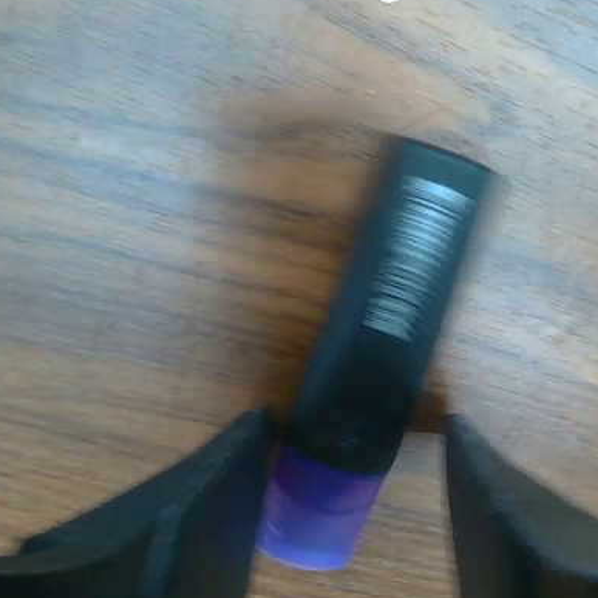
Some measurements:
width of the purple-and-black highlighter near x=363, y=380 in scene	2.5 centimeters
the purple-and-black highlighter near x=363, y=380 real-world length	9.9 centimeters
